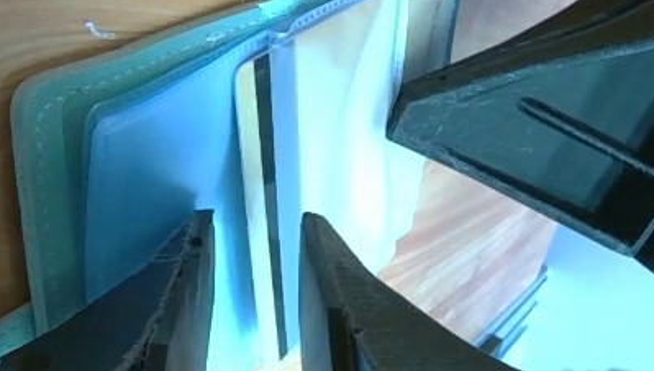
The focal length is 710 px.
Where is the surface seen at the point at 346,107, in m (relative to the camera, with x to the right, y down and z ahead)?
(0.004, -0.019, 0.176)

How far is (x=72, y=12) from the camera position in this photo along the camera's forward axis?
104 mm

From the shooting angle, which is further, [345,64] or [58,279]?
[345,64]

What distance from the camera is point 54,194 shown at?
0.363 feet

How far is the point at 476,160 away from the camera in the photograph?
19.6cm

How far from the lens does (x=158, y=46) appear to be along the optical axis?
120mm

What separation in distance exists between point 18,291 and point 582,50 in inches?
5.78

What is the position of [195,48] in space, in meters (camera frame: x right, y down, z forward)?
(-0.025, -0.025, 0.129)

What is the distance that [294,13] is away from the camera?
0.15 meters

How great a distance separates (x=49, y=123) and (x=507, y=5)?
236 mm

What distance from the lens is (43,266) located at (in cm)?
11.4

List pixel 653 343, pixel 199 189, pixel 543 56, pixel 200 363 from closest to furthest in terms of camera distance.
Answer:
pixel 200 363, pixel 199 189, pixel 543 56, pixel 653 343

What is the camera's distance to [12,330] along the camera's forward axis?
0.385 feet

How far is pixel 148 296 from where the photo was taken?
9.5 cm

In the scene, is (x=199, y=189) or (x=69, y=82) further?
(x=199, y=189)

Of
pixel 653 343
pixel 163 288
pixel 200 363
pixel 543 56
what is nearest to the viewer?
pixel 163 288

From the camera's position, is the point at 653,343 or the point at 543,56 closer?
the point at 543,56

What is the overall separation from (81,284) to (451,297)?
1.073 ft

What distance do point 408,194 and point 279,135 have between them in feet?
0.27

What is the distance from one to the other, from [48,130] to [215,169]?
0.150 ft

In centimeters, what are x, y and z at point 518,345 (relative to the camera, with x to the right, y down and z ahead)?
(20.1, 16.9, 78.8)

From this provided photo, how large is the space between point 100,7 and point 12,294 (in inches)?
1.99

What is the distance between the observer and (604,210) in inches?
8.26
